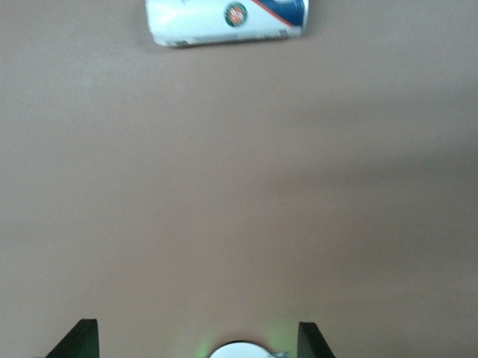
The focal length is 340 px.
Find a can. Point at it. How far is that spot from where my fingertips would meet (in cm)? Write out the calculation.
Where the fingertips would meet: pixel (199, 341), depth ≈ 16.4 cm
Can: pixel (177, 22), depth ≈ 44.4 cm
Forward = object depth − fingertip depth = 44.4 − 16.4 = 28.0 cm
Right of the fingertips ≈ -4.6 cm
Down from the fingertips ≈ -31.5 cm
Straight-line distance = √(forward² + right² + down²) = √(28.0² + (-4.6)² + (-31.5)²) = 42.4 cm
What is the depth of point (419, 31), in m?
0.499
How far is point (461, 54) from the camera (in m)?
0.508
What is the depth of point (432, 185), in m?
0.586
